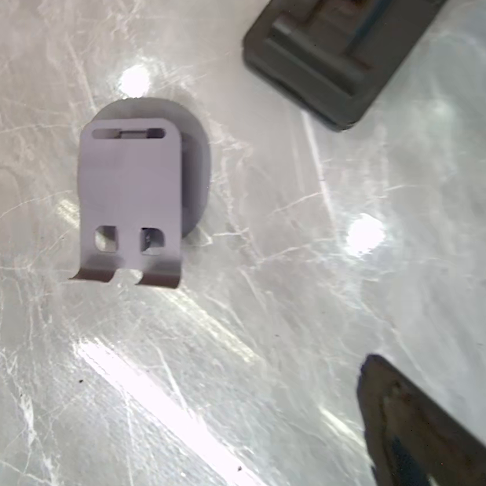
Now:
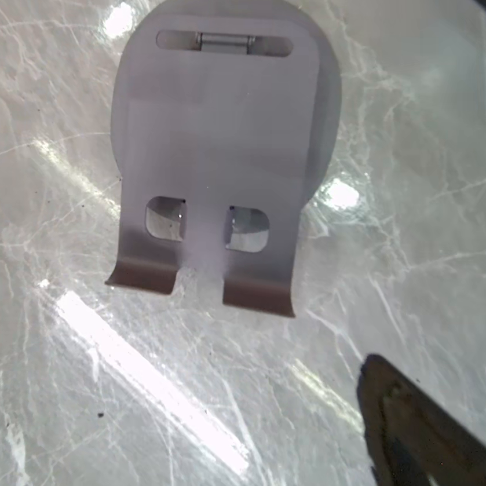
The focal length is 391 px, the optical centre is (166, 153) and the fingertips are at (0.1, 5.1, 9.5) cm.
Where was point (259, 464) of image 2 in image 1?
[184, 406]
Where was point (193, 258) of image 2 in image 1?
[125, 263]
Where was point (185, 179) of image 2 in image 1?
[114, 214]
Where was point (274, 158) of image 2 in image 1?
[163, 197]
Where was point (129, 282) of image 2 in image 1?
[85, 278]
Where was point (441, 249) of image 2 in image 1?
[280, 246]
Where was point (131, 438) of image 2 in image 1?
[101, 396]
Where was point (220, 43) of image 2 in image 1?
[131, 132]
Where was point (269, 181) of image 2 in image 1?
[162, 210]
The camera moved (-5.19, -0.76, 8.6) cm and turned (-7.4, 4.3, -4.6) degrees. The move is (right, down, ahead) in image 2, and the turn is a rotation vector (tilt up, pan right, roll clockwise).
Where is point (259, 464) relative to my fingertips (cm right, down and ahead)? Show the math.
Match in image 1: (184, 406)
Lens distortion: small
With the camera's turn undone = (184, 406) rotated by (7.4, -4.3, 4.6) degrees = (137, 339)
Shift in y = 339 - 464 = -125 px
Pixels from centre = 339 - 153 = 186 px
Depth = (focal length × move down - pixels from centre × move ahead) / shift = (391 × (-0.76) - 186 × 8.6) / (-125) = (-297.16 - 1599.6) / (-125) = -1896.76 / (-125) = 15.2 cm
Right of the camera ≈ 3.6 cm
Down from the camera ≈ 11.3 cm
Offset = (right, down, depth) - fingertips = (3.6, 11.3, 15.2) - (0.1, 5.1, 9.5) = (3.5, 6.2, 5.7) cm
Would the fingertips close on that exact spot? no
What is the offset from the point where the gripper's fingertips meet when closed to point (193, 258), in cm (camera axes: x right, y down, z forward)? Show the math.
Match in image 1: (125, 263)
Lens distortion: small
With the camera's turn undone = (125, 263) rotated by (7.4, -4.3, 4.6) degrees = (90, 206)
Shift in x = 90 - 193 = -103 px
Pixels from centre = 90 - 166 = -76 px
Depth = (focal length × move right - pixels from centre × move ahead) / shift = (391 × (-5.19) - (-76) × 8.6) / (-103) = (-2029.29 - (-653.6)) / (-103) = -1375.69 / (-103) = 13.4 cm
Right of the camera ≈ 0.9 cm
Down from the camera ≈ 3.4 cm
Offset = (right, down, depth) - fingertips = (0.9, 3.4, 13.4) - (0.1, 5.1, 9.5) = (0.8, -1.7, 3.9) cm
Would the fingertips close on that exact spot? no
